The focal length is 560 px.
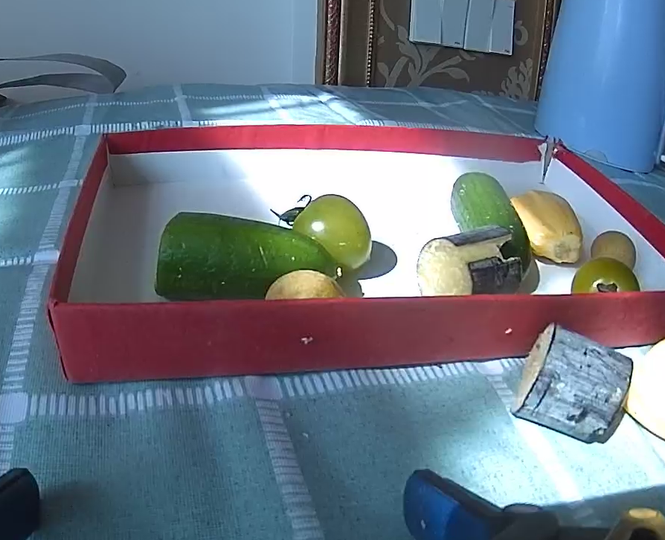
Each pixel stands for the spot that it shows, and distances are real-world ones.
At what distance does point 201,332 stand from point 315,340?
0.125 ft

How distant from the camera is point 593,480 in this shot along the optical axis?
168 millimetres

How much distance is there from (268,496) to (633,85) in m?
0.554

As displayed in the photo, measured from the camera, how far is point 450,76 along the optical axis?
77.0 cm

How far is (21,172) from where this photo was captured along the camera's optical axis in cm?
34.4

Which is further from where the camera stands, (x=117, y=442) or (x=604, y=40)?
(x=604, y=40)

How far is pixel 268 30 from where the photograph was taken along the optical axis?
696mm

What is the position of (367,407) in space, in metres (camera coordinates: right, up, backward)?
(0.013, -0.046, -0.186)

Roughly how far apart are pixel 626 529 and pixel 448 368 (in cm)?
12.8

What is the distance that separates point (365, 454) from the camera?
16.8 cm

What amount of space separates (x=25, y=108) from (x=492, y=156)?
1.481ft

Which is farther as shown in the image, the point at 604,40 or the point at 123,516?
the point at 604,40

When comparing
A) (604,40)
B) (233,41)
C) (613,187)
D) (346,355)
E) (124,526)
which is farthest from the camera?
(233,41)

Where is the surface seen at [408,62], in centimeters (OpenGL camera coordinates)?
(11.4, 29.0, -73.9)

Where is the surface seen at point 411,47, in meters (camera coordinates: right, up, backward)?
(0.120, 0.310, -0.730)

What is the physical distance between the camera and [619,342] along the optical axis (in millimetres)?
231

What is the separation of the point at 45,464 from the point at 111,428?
0.083 ft

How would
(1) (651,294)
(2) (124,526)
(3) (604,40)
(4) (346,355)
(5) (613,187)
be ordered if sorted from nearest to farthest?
(2) (124,526), (4) (346,355), (1) (651,294), (5) (613,187), (3) (604,40)

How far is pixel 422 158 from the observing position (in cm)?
37.3

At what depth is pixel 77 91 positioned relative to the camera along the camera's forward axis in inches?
21.20

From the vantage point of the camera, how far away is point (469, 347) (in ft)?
0.675

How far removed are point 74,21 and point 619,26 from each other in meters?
0.639

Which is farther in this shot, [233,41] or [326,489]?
[233,41]
